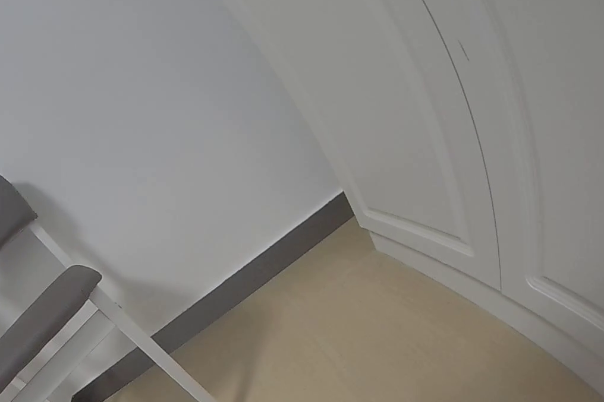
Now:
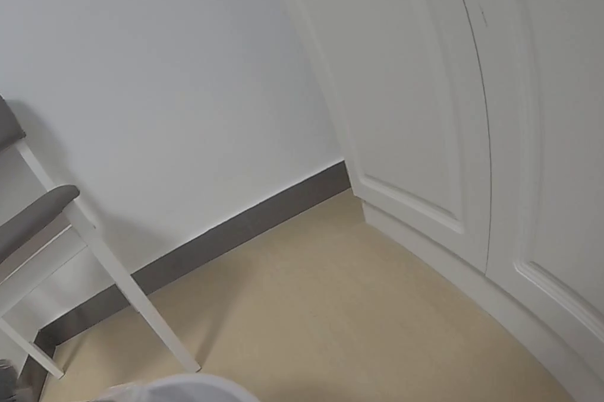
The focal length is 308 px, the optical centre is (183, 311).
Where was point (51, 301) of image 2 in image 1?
[81, 368]
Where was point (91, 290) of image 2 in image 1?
[118, 354]
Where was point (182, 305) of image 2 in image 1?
[210, 360]
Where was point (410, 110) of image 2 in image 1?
[403, 146]
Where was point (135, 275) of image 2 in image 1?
[158, 336]
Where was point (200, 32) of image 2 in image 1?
[187, 93]
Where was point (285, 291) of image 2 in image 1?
[309, 333]
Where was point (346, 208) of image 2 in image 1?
[354, 239]
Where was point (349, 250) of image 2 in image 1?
[365, 282]
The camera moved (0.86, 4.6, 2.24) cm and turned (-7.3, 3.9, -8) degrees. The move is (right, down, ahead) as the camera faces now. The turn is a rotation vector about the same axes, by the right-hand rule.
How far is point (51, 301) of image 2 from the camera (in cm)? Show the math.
Match in image 1: (81, 368)
Lens distortion: too large to triangulate
Estimated depth ≈ 98.7 cm
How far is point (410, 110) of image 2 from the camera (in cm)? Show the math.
Match in image 1: (403, 146)
Lens distortion: too large to triangulate
Estimated depth ≈ 33.2 cm
